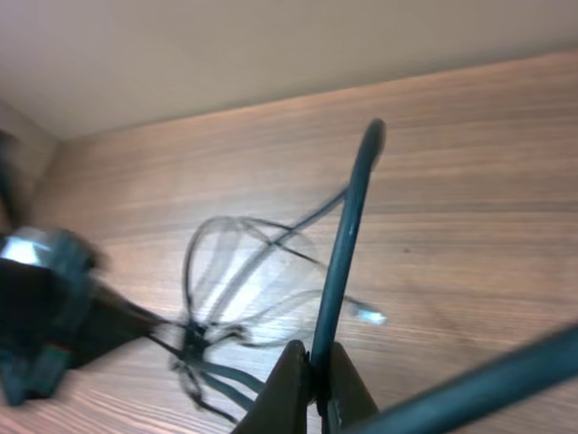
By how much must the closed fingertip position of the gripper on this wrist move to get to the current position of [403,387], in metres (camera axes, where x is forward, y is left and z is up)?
(0.299, -0.112, -0.141)

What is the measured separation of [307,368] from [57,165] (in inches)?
40.08

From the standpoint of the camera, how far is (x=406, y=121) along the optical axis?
0.543 meters

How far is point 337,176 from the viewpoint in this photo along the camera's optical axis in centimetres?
55.4

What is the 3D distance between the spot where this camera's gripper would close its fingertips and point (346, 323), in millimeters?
375

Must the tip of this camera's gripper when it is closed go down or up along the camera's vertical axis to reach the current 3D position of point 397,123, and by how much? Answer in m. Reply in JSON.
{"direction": "up", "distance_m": 0.168}

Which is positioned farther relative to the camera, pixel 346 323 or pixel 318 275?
pixel 318 275

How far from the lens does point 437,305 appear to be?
0.414 metres

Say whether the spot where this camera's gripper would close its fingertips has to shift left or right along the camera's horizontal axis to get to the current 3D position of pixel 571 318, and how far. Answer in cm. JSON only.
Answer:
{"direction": "right", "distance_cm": 26.3}

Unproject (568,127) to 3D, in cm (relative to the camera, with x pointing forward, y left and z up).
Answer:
(43.2, -32.8, 10.5)

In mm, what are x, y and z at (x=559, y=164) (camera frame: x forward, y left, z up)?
(419, -306, 59)

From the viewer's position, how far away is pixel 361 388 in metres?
0.068

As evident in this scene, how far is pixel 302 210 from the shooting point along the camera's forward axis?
556mm

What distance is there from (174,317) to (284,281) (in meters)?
0.181

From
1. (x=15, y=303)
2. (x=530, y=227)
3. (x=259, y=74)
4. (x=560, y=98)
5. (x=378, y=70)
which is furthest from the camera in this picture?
(x=259, y=74)

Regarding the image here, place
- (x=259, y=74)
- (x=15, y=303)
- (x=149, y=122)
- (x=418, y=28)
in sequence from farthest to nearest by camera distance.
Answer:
(x=149, y=122), (x=259, y=74), (x=418, y=28), (x=15, y=303)

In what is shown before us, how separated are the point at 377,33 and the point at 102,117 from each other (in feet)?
1.990

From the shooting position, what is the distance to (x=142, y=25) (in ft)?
2.004

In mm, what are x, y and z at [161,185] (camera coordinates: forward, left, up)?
(727, 229, 58)

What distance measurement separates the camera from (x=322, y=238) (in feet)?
1.706

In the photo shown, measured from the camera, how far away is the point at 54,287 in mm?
248

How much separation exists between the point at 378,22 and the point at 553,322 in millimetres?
421

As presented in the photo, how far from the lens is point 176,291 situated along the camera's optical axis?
596mm

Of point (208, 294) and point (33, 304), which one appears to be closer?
point (33, 304)

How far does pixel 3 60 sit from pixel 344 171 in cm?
67.3

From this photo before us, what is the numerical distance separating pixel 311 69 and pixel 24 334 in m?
0.524
